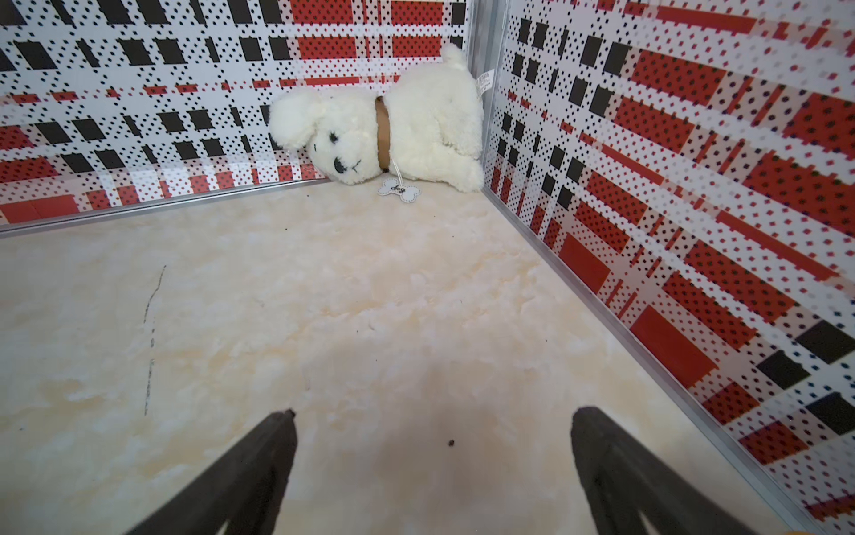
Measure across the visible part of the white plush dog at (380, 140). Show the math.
Physical span ≈ 22.5 cm
Edge pixels: (311, 160), (482, 111)
Span in the image = √((482 - 311)² + (160 - 111)²) = 178 px
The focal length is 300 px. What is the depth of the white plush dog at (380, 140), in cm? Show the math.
Distance from the camera = focal length × physical span / span in the image = 300 × 22.5 / 178 = 37.9 cm
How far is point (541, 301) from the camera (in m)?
0.287
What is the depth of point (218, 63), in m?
0.350
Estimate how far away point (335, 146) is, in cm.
37.1
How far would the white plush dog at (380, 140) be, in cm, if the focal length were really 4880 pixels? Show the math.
Distance from the camera = focal length × physical span / span in the image = 4880 × 22.5 / 178 = 616.9 cm
